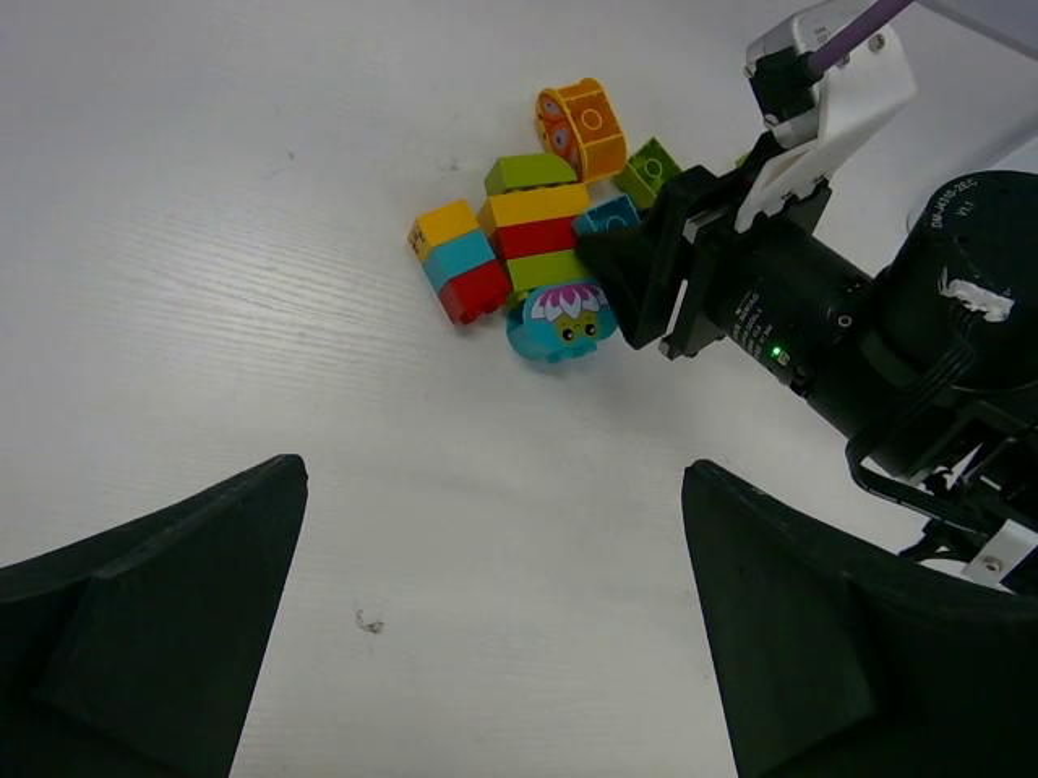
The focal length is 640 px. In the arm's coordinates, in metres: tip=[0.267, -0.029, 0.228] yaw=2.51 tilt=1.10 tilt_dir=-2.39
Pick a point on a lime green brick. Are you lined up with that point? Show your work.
Lime green brick: pixel (527, 170)
Spot straight below the gripper: (372, 496)
Gap right in the image ≈ 0.076 m
Gap up in the image ≈ 0.186 m
Image right, in the arm's axes = (cos(yaw), sin(yaw)) = (cos(2.51), sin(2.51)) = (-0.807, 0.590)
Image up, in the arm's axes = (-sin(yaw), cos(yaw)) = (-0.590, -0.807)
Move = gap right * image right + gap up * image up = 0.076 * (-0.807, 0.590) + 0.186 * (-0.590, -0.807) = (-0.171, -0.105) m
New position = tip + move = (0.267, -0.029) + (-0.171, -0.105) = (0.096, -0.134) m
Distance to move = sqrt((-0.171)^2 + (-0.105)^2) = 0.201 m
Lined up (within 0.02 m)? 0.201 >= 0.02, so no
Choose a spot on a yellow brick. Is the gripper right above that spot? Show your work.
Yellow brick: pixel (448, 222)
Spot straight below the gripper: (372, 496)
Gap right in the image ≈ 0.031 m
Gap up in the image ≈ 0.148 m
Image right, in the arm's axes = (cos(yaw), sin(yaw)) = (cos(2.51), sin(2.51)) = (-0.807, 0.590)
Image up, in the arm's axes = (-sin(yaw), cos(yaw)) = (-0.590, -0.807)
Move = gap right * image right + gap up * image up = 0.031 * (-0.807, 0.590) + 0.148 * (-0.590, -0.807) = (-0.112, -0.101) m
New position = tip + move = (0.267, -0.029) + (-0.112, -0.101) = (0.155, -0.130) m
Distance to move = sqrt((-0.112)^2 + (-0.101)^2) = 0.151 m
Lined up (within 0.02 m)? 0.151 >= 0.02, so no
